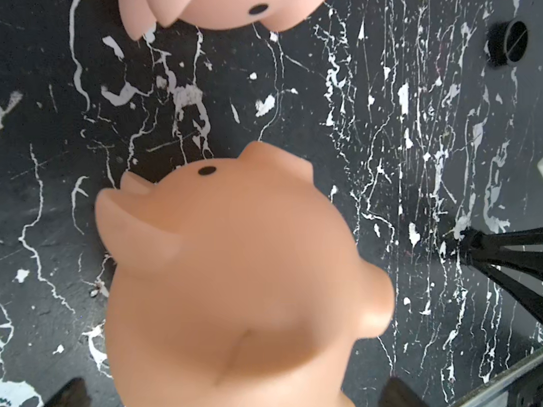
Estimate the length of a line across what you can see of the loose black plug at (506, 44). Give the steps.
Actual size ≈ 3.3 cm
Opposite edges: (506, 20), (507, 64)
Apparent size = √((507 - 506)² + (64 - 20)²) = 44 px
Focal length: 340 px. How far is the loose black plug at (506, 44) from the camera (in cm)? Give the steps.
Depth = focal length · actual size / apparent size = 340 · 3.3 / 44 = 25.5 cm
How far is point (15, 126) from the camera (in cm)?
14.9
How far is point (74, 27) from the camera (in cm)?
15.1
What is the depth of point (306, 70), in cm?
20.3
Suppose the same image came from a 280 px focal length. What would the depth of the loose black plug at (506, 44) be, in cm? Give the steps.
Depth = focal length · actual size / apparent size = 280 · 3.3 / 44 = 21.0 cm
